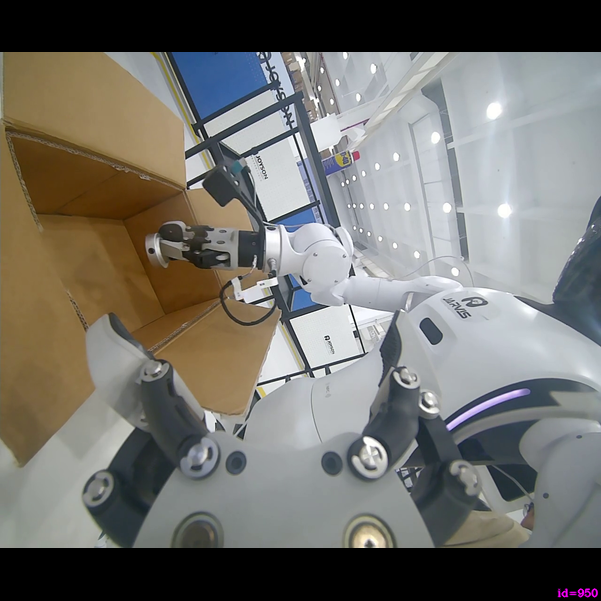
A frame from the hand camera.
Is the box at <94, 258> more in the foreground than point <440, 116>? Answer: yes
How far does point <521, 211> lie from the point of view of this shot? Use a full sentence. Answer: The depth at point <521, 211> is 3.34 meters.
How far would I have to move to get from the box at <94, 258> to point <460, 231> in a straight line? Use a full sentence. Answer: From the box at <94, 258> to point <460, 231> it is 6.00 meters.
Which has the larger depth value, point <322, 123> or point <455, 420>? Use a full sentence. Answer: Of point <322, 123> and point <455, 420>, the more remote from the camera is point <322, 123>.
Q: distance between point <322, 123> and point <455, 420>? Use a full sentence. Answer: The distance of point <322, 123> from point <455, 420> is about 5.59 meters.
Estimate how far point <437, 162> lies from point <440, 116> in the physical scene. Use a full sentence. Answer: The estimated distance from point <437, 162> to point <440, 116> is 0.78 meters.
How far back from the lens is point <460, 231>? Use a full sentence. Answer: The depth at point <460, 231> is 4.59 meters.
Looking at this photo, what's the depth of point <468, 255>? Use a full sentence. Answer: Looking through the camera, point <468, 255> is about 4.64 meters away.
